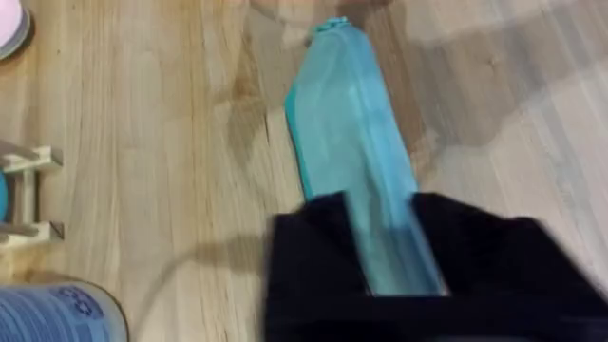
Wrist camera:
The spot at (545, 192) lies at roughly 28.1cm from the camera.
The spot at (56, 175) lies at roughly 30.9cm from the camera.
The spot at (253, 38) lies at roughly 33.5cm from the camera.
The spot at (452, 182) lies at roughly 28.7cm from the camera.
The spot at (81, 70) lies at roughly 33.7cm from the camera.
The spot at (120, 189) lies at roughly 30.2cm from the camera.
